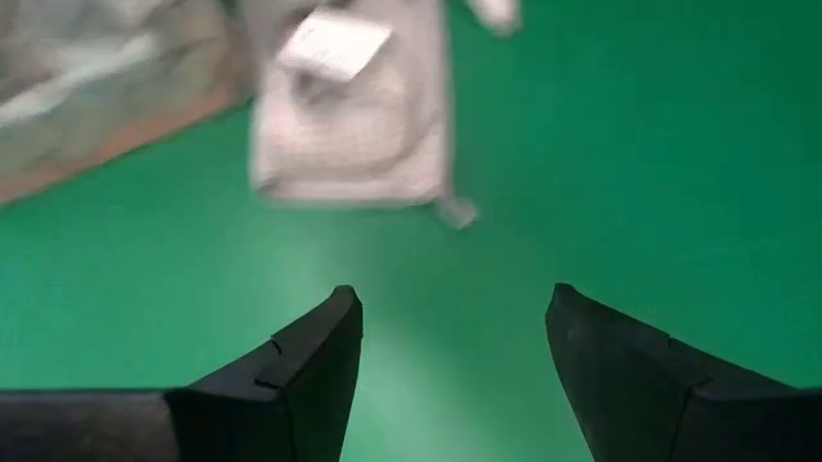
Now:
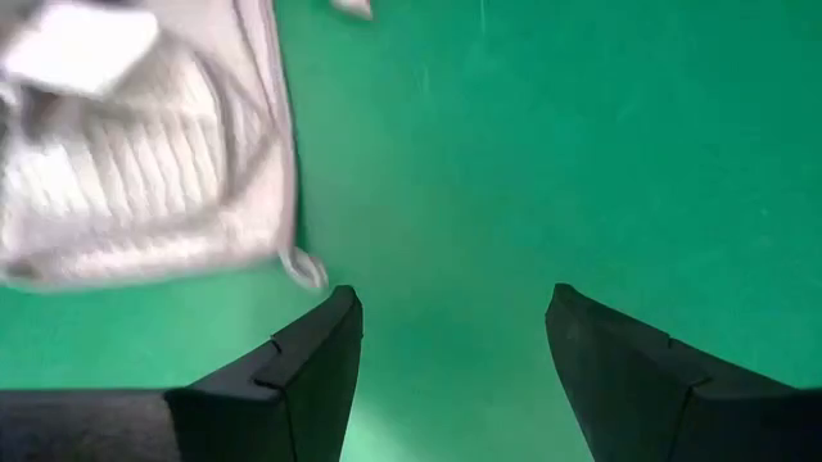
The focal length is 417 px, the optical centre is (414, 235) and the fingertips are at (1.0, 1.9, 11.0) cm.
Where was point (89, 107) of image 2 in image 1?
[335, 87]
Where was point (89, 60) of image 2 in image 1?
[339, 53]
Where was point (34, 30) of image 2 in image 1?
[311, 34]
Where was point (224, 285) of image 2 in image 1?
[396, 215]
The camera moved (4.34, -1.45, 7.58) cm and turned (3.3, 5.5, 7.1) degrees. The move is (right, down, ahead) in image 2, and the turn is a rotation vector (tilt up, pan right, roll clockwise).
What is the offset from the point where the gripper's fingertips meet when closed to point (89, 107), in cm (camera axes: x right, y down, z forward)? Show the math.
In image 1: (335, 87)
Lens distortion: small
With the camera's turn undone = (335, 87) rotated by (-3.3, -5.5, -7.1) degrees = (278, 124)
Parallax in x = 278 - 89 = 189 px
Pixels from centre = 278 - 414 = -136 px
Depth = (focal length · move right - pixels from centre · move ahead) / parallax = (417 · 4.34 - (-136) · 7.58) / 189 = (1809.78 - (-1030.88)) / 189 = 2840.66 / 189 = 15.0 cm
Right of the camera ≈ -11.9 cm
Down from the camera ≈ -4.7 cm
From the fingertips = (right, down, depth) - fingertips = (-11.9, -4.7, 15.0) - (1.0, 1.9, 11.0) = (-12.9, -6.6, 4.0) cm
Between the fingers? no
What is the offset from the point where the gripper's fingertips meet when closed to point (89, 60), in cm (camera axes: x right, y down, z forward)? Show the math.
In image 1: (339, 53)
Lens distortion: small
With the camera's turn undone = (339, 53) rotated by (-3.3, -5.5, -7.1) degrees = (278, 90)
Parallax in x = 278 - 89 = 189 px
Pixels from centre = 278 - 414 = -136 px
Depth = (focal length · move right - pixels from centre · move ahead) / parallax = (417 · 4.34 - (-136) · 7.58) / 189 = (1809.78 - (-1030.88)) / 189 = 2840.66 / 189 = 15.0 cm
Right of the camera ≈ -11.9 cm
Down from the camera ≈ -6.4 cm
From the fingertips = (right, down, depth) - fingertips = (-11.9, -6.4, 15.0) - (1.0, 1.9, 11.0) = (-12.9, -8.3, 4.0) cm
Between the fingers? no
